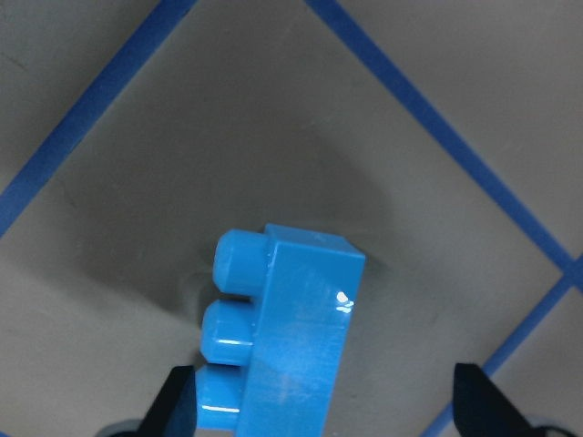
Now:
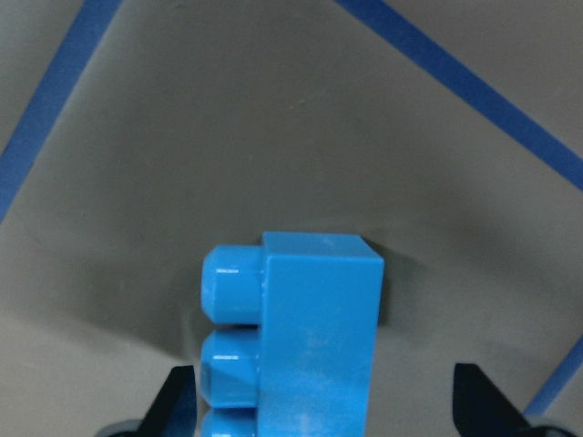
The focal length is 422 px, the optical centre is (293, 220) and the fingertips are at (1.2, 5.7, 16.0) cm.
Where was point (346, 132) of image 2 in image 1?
[344, 153]
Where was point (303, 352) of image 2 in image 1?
[292, 322]
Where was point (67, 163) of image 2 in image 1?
[112, 143]
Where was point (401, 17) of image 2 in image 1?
[398, 70]
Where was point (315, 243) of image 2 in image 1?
[309, 238]
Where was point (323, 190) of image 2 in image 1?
[319, 196]
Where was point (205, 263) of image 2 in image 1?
[220, 242]
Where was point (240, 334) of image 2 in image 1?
[239, 304]
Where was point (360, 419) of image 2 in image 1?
[331, 383]
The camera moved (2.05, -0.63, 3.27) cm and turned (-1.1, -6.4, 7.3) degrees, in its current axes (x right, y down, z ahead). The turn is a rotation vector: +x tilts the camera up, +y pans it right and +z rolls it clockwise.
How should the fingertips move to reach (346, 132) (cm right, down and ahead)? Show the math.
Match in image 1: (344, 153)
Lens distortion: small
Without the rotation = (344, 153) rotated by (1.1, 6.4, -7.3) degrees = (383, 134)
Shift in x = 383 - 346 = 37 px
Pixels from centre = 383 - 293 = 90 px
Depth = (focal length * move right - pixels from centre * move ahead) / shift = (422 * 2.05 - 90 * 3.27) / 37 = (865.1 - 294.3) / 37 = 570.8 / 37 = 15.4 cm
Right of the camera = (x - centre x) * depth / focal length = (346 - 293) * 15.4 / 422 = 1.9 cm
Down from the camera = (y - centre y) * depth / focal length = (132 - 220) * 15.4 / 422 = -3.2 cm
Offset = (right, down, depth) - fingertips = (1.9, -3.2, 15.4) - (1.2, 5.7, 16.0) = (0.7, -8.9, -0.6) cm
Between the fingers? no
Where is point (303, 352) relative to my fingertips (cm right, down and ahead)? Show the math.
Match in image 1: (292, 322)
Lens distortion: small
Without the rotation = (292, 322) rotated by (1.1, 6.4, -7.3) degrees = (352, 311)
Shift in x = 352 - 303 = 49 px
Pixels from centre = 352 - 293 = 59 px
Depth = (focal length * move right - pixels from centre * move ahead) / shift = (422 * 2.05 - 59 * 3.27) / 49 = (865.1 - 192.93) / 49 = 672.17 / 49 = 13.7 cm
Right of the camera = (x - centre x) * depth / focal length = (303 - 293) * 13.7 / 422 = 0.3 cm
Down from the camera = (y - centre y) * depth / focal length = (352 - 220) * 13.7 / 422 = 4.3 cm
Offset = (right, down, depth) - fingertips = (0.3, 4.3, 13.7) - (1.2, 5.7, 16.0) = (-0.9, -1.4, -2.3) cm
Between the fingers? maybe
